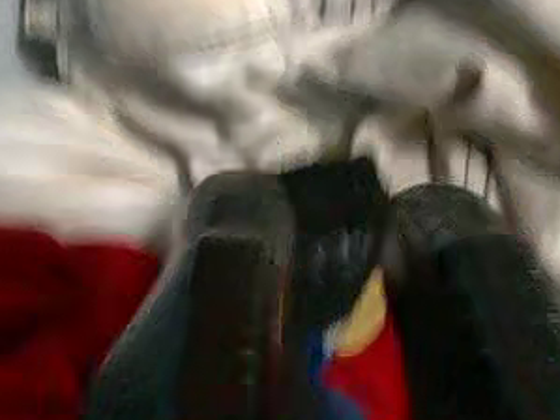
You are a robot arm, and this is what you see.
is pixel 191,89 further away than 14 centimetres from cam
yes
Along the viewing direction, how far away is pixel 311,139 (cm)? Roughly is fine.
23 centimetres
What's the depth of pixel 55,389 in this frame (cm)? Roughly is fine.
18 centimetres
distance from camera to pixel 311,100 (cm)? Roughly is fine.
22 centimetres
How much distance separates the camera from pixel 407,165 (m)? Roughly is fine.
0.22 metres
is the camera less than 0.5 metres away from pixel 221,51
yes
